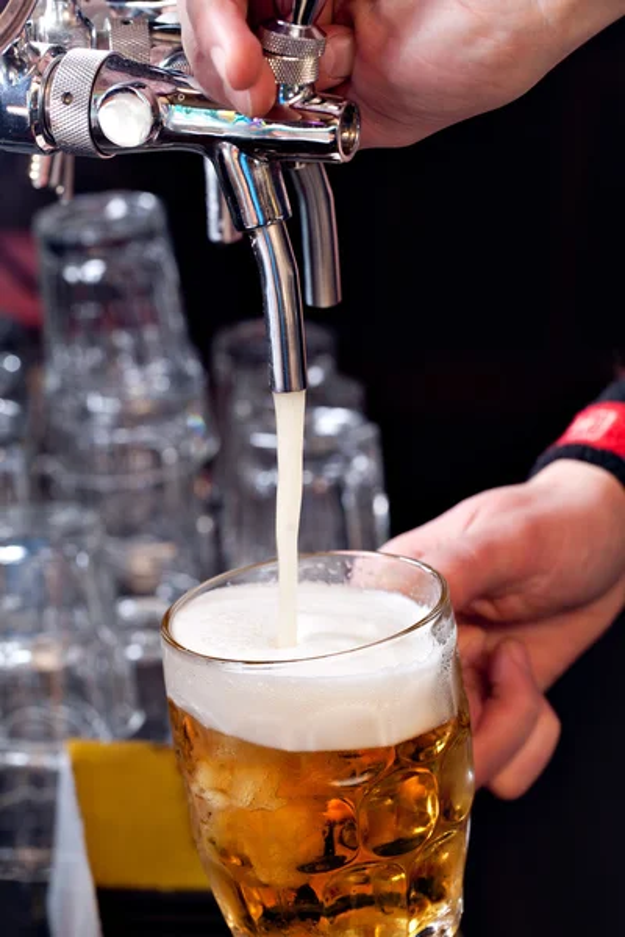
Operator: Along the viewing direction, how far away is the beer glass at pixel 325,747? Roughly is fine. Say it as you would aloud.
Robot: Seventy centimetres
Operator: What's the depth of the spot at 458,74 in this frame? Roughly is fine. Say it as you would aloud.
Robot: Eighty-four centimetres
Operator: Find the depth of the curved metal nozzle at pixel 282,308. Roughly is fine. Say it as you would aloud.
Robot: Sixty-eight centimetres
